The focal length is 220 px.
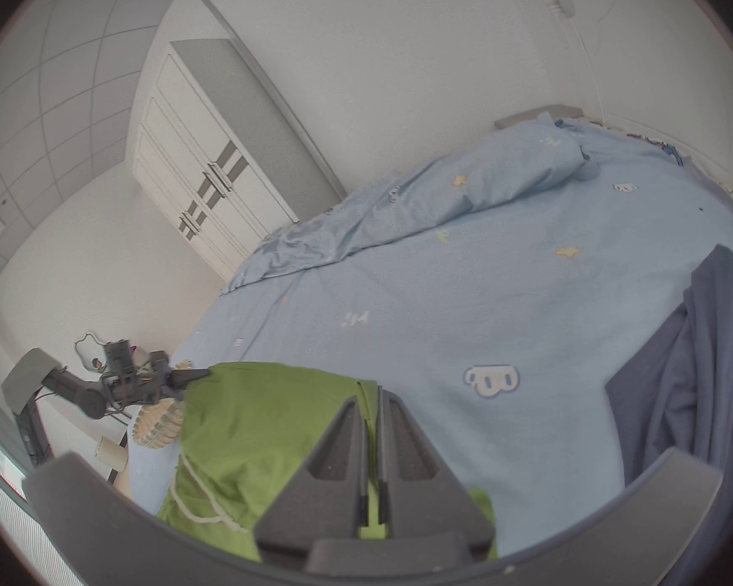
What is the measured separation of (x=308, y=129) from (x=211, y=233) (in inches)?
47.63

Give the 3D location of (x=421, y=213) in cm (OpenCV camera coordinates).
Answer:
(12.0, -17.2, 44.8)

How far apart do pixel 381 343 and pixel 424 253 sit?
0.626ft

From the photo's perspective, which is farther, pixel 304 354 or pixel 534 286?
pixel 304 354

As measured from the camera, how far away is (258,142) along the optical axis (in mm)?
1055

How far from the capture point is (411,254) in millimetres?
411

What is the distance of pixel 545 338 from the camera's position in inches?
7.01

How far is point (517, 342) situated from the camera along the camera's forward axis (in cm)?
19.4

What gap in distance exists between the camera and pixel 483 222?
360 millimetres

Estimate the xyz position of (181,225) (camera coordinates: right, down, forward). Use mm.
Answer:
(-1857, -658, 1702)

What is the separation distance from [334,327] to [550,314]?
31.3 cm

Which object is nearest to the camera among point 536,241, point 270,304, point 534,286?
point 534,286

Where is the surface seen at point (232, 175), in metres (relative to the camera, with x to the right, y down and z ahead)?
(-0.852, -0.737, 1.131)

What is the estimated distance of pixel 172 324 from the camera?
6.651 feet

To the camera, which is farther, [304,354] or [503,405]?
[304,354]

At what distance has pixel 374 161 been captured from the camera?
1.343 meters

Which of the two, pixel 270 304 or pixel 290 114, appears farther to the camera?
pixel 290 114

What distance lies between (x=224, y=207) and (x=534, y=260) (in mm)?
1789

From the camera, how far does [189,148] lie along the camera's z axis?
103.5 centimetres

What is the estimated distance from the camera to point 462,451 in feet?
0.509

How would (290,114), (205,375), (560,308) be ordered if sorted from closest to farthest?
(560,308), (205,375), (290,114)

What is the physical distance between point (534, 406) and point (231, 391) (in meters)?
0.365

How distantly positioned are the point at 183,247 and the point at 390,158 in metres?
2.278
